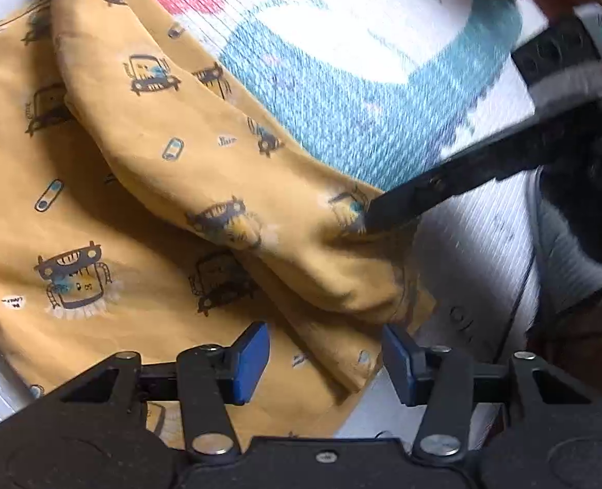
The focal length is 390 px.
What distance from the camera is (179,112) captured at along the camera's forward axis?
0.17 metres

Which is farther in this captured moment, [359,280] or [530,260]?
[530,260]

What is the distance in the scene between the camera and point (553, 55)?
0.18 meters

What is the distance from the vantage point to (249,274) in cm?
17.7

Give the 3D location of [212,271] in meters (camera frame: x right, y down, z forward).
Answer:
(-0.040, 0.012, 0.169)

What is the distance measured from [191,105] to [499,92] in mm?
321

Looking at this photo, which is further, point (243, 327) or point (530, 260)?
point (530, 260)

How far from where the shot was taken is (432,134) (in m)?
0.27

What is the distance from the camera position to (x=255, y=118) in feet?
0.64

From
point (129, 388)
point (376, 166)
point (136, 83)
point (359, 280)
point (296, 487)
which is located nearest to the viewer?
point (296, 487)

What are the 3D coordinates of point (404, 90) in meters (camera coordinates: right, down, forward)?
(0.077, -0.117, 0.267)

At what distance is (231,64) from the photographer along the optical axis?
0.677 feet

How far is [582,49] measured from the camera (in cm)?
16.0

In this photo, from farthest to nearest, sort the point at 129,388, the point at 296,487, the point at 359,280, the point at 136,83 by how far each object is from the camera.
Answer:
1. the point at 359,280
2. the point at 136,83
3. the point at 129,388
4. the point at 296,487

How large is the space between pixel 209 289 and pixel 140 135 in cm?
7.5

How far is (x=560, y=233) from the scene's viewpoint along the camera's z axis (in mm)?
287

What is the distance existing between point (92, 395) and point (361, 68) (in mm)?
257

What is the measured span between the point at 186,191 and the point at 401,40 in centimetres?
23.9

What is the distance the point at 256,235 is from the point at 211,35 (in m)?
0.13

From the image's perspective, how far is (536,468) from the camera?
47 mm

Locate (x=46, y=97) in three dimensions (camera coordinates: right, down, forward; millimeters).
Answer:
(-129, -73, 151)

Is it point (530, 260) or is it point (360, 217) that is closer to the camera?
point (360, 217)

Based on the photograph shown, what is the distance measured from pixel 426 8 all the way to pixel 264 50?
22.2 centimetres
